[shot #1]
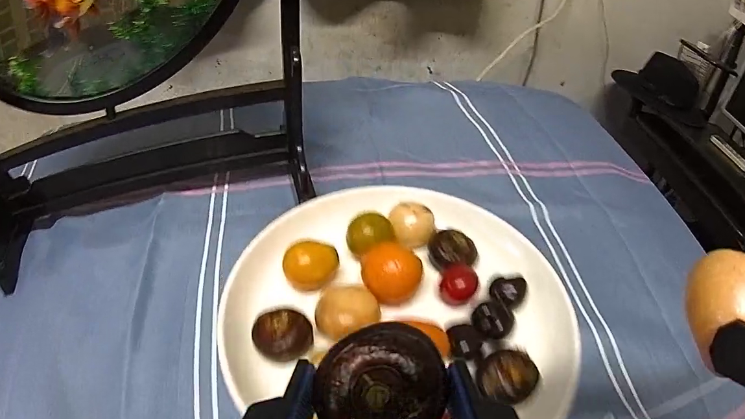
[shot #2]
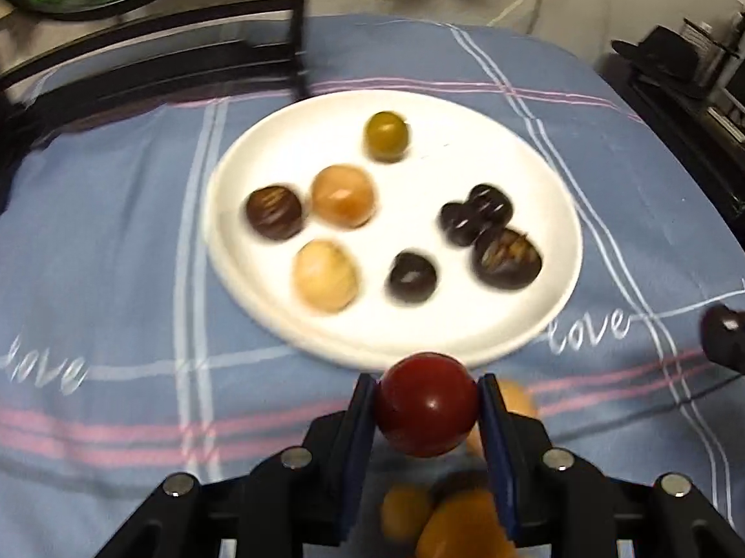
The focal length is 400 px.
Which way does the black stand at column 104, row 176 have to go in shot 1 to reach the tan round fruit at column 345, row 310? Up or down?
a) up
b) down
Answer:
b)
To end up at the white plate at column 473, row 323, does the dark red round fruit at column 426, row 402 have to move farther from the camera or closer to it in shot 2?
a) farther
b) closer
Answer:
a)
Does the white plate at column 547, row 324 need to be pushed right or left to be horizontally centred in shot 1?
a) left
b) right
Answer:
a)
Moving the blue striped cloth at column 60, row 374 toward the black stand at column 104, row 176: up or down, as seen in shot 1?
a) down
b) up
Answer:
b)
